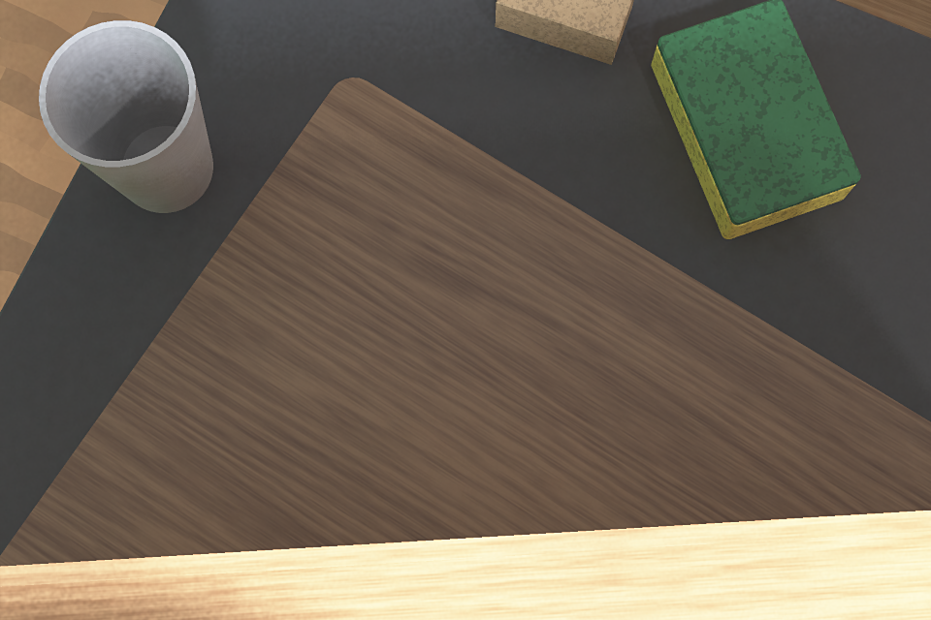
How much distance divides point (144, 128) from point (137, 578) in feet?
1.59

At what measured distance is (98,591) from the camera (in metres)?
0.27

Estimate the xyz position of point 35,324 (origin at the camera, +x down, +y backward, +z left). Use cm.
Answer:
(0.7, -70.7, 22.1)

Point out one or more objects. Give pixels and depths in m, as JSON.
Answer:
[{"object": "cup", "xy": [130, 113], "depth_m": 0.706}]

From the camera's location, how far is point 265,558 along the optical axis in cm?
27.4

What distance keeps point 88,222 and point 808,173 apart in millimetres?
370

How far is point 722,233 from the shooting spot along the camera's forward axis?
0.71 meters

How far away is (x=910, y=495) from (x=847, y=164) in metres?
0.17

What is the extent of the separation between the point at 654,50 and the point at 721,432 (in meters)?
0.21

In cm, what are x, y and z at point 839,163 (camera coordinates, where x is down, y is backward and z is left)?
(-7.4, -69.1, -18.7)

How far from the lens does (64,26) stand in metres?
1.63

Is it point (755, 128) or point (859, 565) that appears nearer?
point (859, 565)

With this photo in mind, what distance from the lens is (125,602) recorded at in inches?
10.73

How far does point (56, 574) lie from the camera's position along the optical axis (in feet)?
0.90

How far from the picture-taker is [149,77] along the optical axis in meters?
0.68

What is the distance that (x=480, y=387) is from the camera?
0.70 meters

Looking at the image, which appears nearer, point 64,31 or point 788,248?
point 788,248
